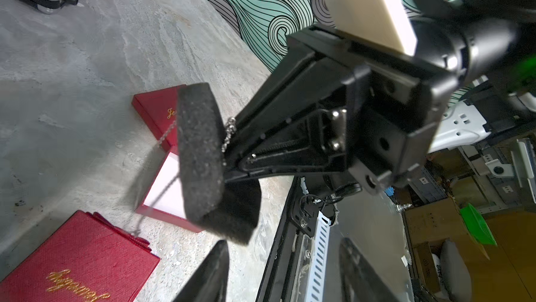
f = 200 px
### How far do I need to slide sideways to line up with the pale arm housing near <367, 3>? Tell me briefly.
Estimate: 3.7cm right.

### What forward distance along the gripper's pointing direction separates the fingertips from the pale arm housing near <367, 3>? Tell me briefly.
4.0cm forward.

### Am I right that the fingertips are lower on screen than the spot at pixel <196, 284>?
No.

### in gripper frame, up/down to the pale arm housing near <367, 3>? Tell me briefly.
Move 9.5cm up.

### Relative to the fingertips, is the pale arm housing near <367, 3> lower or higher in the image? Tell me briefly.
In the image, the pale arm housing near <367, 3> appears higher than the fingertips.

